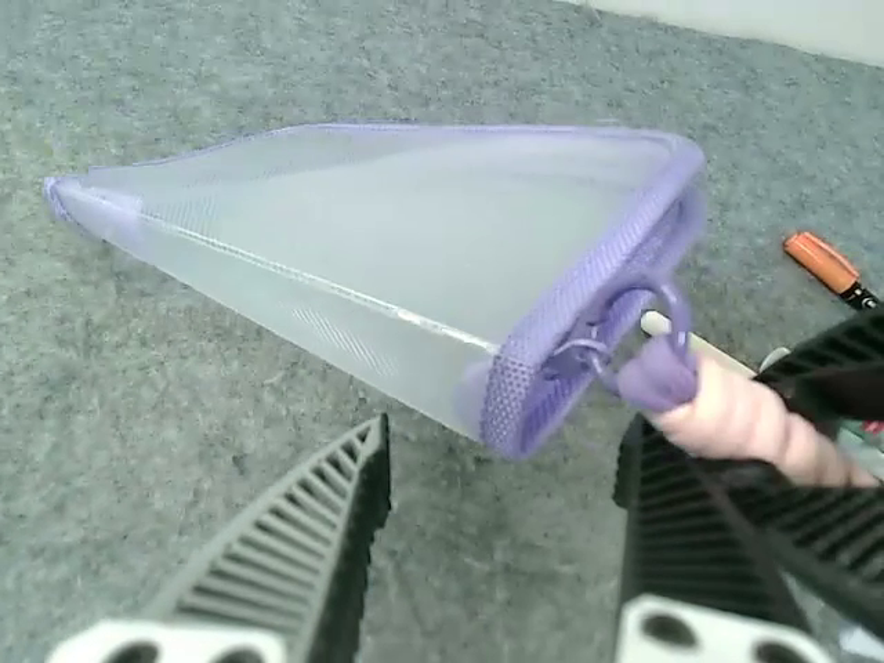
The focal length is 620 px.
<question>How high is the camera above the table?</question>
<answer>About 253mm.</answer>
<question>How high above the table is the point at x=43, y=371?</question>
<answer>About 0mm.</answer>
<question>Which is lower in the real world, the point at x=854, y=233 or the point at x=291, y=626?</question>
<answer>The point at x=854, y=233.</answer>
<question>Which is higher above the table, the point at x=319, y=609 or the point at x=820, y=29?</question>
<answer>The point at x=319, y=609.</answer>
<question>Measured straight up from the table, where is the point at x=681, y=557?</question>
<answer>About 169mm.</answer>
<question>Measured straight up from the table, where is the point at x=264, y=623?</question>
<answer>About 164mm.</answer>
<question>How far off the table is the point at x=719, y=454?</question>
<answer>About 152mm.</answer>
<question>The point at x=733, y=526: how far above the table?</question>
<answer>About 168mm.</answer>
